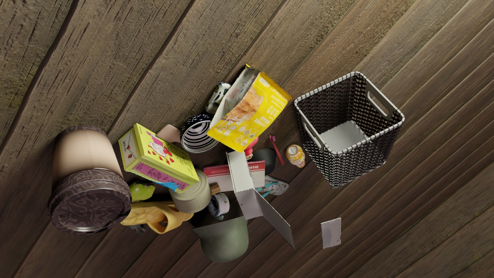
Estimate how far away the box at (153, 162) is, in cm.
98.9
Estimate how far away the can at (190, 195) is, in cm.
112.9
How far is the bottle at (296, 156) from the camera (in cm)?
130.5
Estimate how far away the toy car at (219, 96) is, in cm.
98.1
